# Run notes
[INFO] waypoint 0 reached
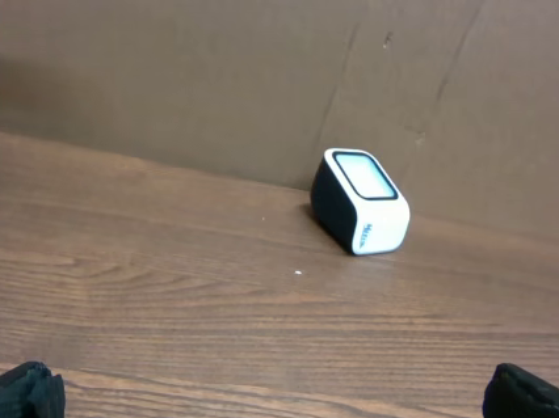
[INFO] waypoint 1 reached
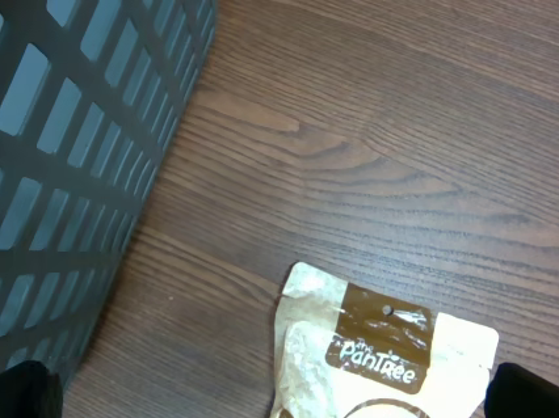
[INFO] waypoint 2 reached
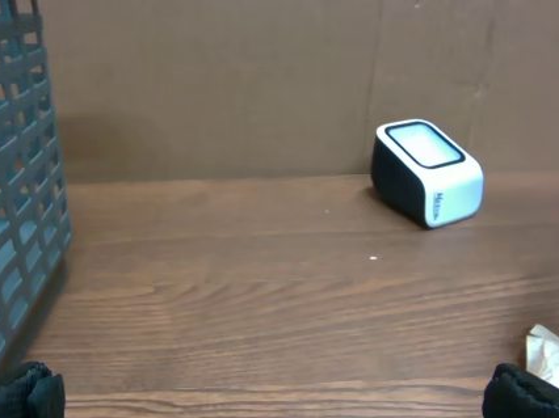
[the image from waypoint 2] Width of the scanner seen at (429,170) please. approximately 10.2 cm
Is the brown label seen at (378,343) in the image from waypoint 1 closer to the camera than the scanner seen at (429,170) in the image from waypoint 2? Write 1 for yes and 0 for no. 1
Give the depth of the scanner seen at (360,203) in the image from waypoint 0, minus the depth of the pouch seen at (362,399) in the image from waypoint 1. 18.5 cm
